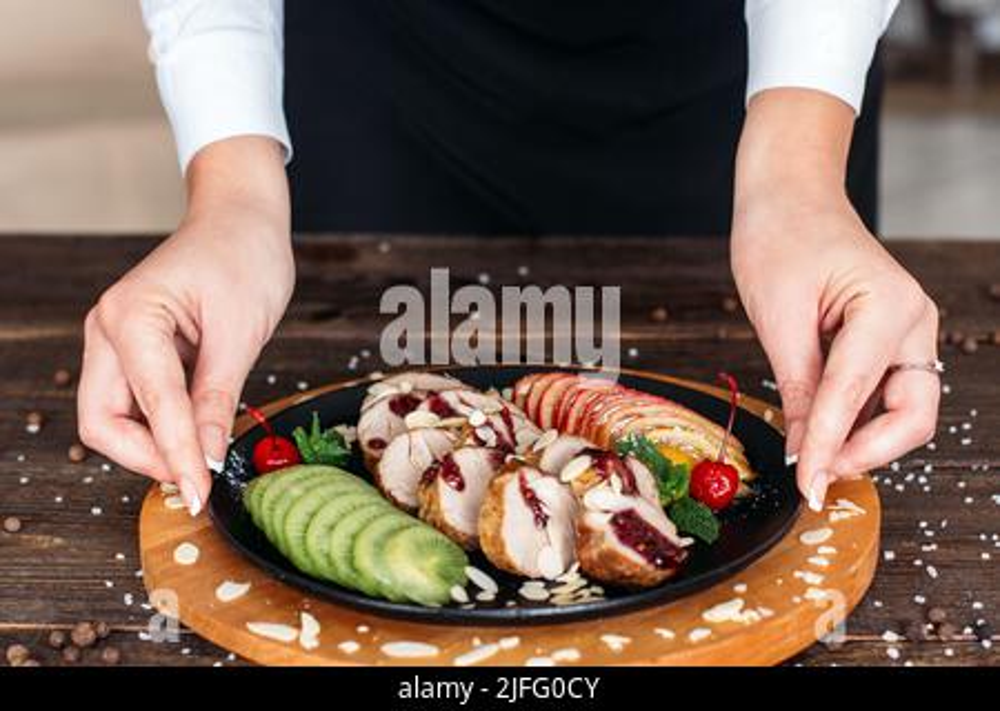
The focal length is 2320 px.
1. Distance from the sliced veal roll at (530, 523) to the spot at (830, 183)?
0.271 meters
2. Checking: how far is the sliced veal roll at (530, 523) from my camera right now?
1.108 meters
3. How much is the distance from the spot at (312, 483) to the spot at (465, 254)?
0.503 meters
